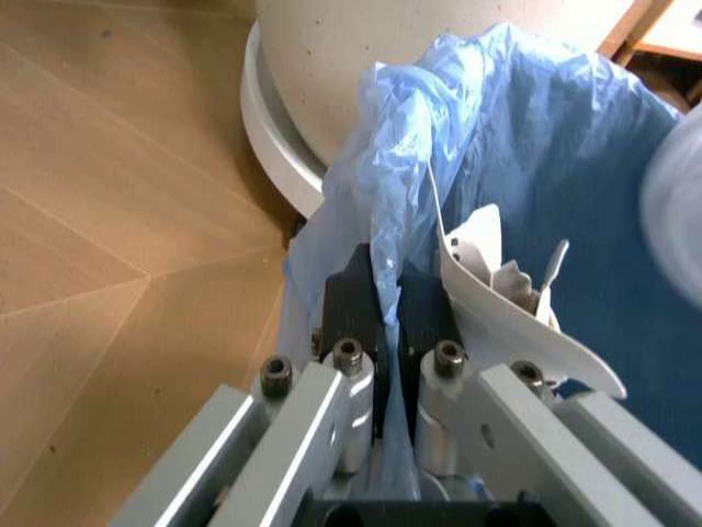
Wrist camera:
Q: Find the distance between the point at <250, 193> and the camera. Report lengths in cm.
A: roughly 53.2 centimetres
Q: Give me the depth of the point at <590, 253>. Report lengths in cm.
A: roughly 21.1 centimetres
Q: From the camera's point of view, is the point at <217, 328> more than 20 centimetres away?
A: yes
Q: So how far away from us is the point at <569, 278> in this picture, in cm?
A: roughly 22.0 centimetres
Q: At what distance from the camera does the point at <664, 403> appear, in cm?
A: roughly 20.2 centimetres
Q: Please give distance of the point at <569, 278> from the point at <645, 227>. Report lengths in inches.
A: roughly 1.7 inches
